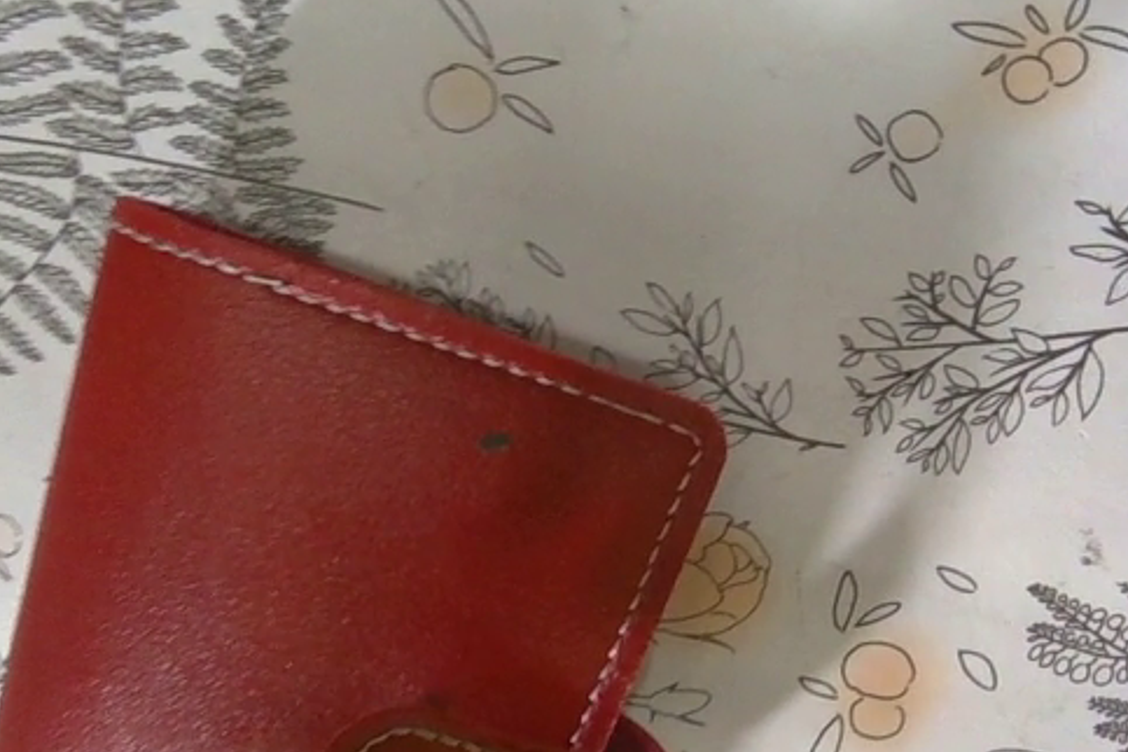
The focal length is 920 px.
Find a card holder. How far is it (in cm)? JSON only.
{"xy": [332, 599], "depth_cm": 10.1}
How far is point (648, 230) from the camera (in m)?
0.11
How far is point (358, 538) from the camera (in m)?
0.10
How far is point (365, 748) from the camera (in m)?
0.09
